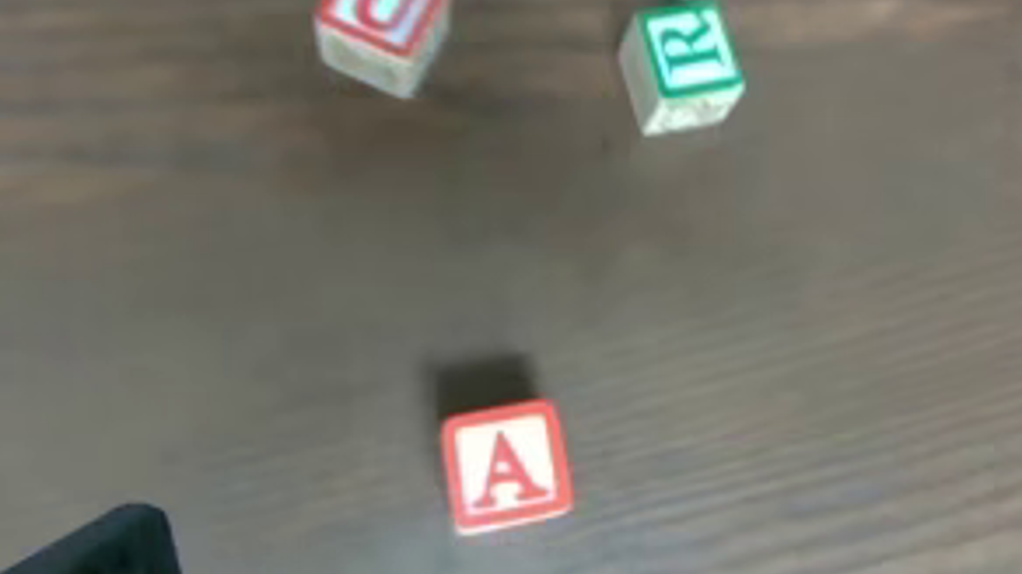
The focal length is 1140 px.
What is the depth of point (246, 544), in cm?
30.7
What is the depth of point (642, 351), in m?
0.348
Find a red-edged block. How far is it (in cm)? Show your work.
Pixel: (498, 442)
Endpoints: (449, 478), (565, 455)
Size in pixels = √((565 - 449)² + (478 - 455)²) = 118 px
Real size ≈ 3.1 cm
Depth = focal length · real size / size in pixels = 1140 · 3.1 / 118 = 29.9 cm
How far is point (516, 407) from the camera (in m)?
0.305
